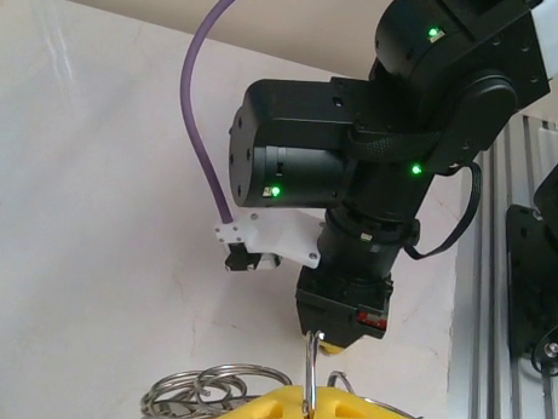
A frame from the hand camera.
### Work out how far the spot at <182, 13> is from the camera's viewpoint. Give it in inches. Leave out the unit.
29.8

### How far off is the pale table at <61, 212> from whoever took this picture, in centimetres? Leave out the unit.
48.3

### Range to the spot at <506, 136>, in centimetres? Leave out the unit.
65.9

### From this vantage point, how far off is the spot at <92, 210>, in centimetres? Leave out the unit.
49.0

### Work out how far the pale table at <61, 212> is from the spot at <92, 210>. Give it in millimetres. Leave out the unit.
29

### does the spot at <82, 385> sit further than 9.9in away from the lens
Yes.

